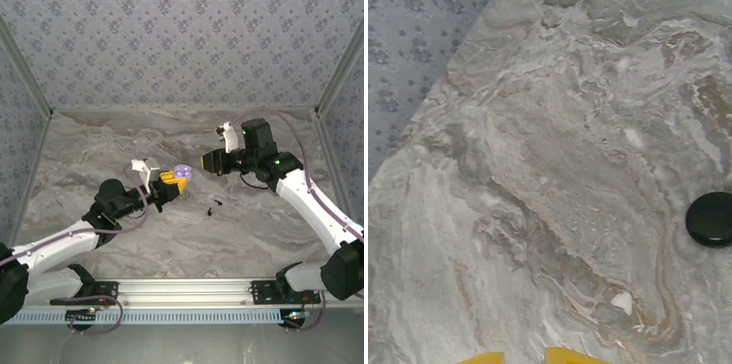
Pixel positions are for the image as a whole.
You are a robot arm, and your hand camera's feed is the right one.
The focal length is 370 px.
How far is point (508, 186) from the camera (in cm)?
47.8
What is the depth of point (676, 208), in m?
0.345
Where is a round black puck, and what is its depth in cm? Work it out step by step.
Location: (718, 219)
Opposite edges: (717, 191), (717, 247)
Span in pixels = 247 − 191 = 56 px
Real span ≈ 4.8 cm
Distance from the camera = focal length × real span ÷ span in pixels = 370 × 4.8 ÷ 56 = 31.7 cm
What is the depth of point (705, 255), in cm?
31.6
